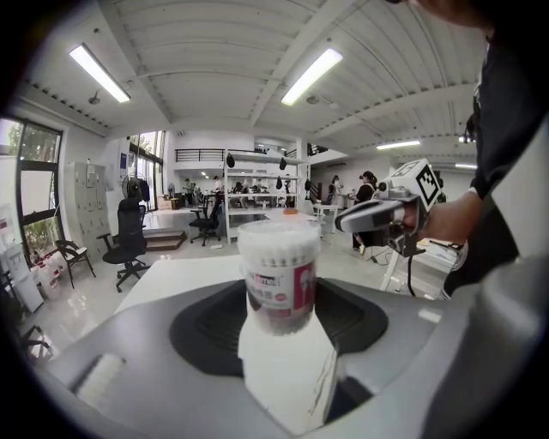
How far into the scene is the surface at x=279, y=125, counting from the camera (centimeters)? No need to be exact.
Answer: Roughly 298 centimeters
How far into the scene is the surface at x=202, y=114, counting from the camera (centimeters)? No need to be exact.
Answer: Roughly 221 centimeters
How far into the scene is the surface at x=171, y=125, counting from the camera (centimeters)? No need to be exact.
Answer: Roughly 207 centimeters
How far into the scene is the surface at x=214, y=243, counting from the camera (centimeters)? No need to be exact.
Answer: Roughly 258 centimeters
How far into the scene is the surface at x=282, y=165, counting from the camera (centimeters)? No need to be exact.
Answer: Roughly 275 centimeters
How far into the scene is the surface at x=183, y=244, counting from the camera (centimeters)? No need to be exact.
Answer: Roughly 238 centimeters
